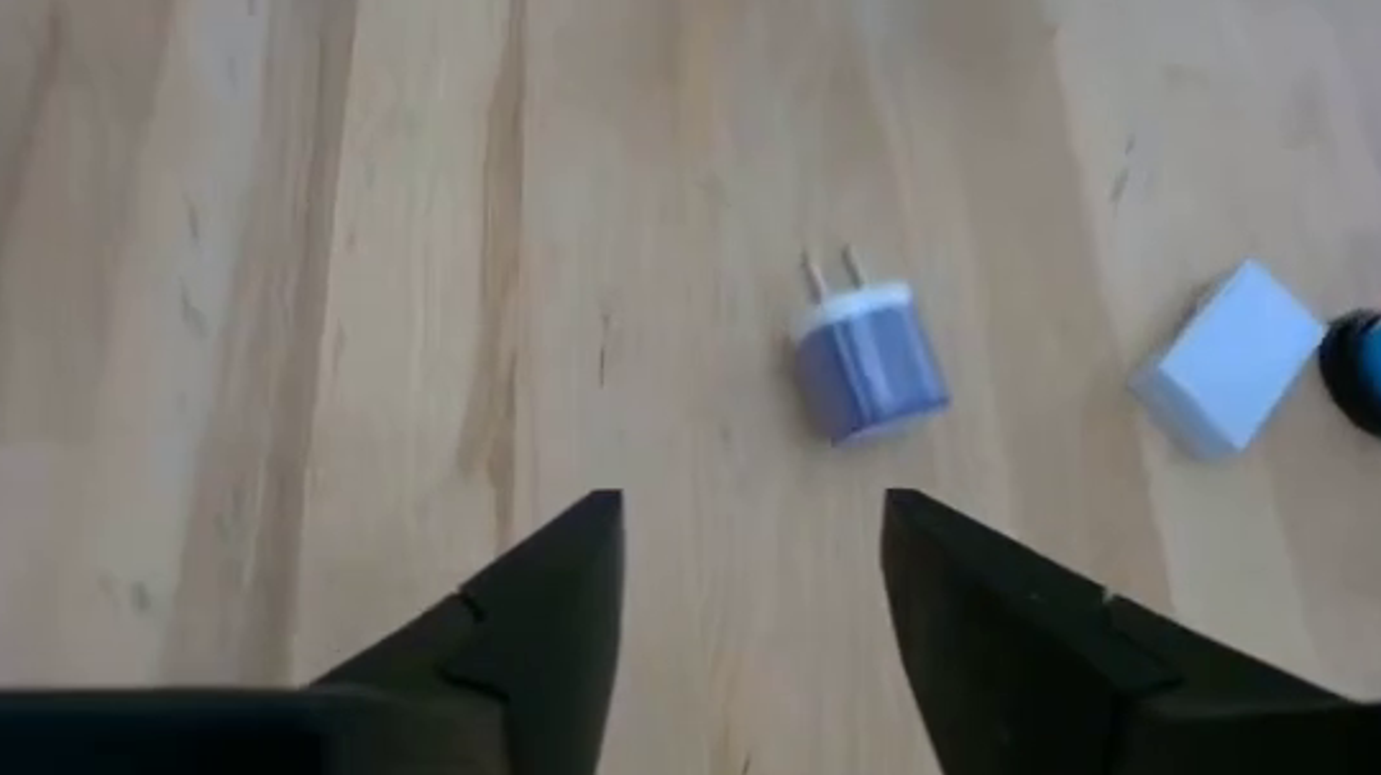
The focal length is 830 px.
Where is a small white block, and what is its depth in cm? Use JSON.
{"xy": [1210, 387], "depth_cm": 24.6}
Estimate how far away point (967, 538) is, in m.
0.087
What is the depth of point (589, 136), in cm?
23.9
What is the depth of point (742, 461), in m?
0.220
